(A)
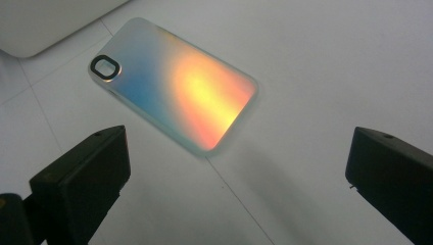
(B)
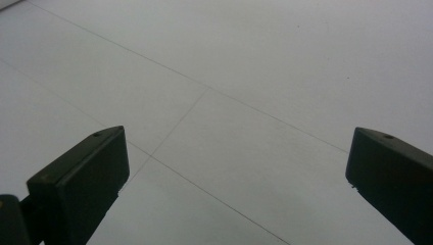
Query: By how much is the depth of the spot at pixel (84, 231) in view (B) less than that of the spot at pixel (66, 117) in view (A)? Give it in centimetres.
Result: 13.1 cm
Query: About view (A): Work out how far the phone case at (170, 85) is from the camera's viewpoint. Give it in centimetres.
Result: about 18.1 cm
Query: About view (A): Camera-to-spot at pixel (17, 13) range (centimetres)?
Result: about 18.1 cm
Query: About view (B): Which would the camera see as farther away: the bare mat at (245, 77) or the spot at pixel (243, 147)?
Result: the bare mat at (245, 77)
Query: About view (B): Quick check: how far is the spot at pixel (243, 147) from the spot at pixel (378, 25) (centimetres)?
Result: about 25.3 cm
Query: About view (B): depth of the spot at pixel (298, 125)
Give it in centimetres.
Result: about 20.8 cm
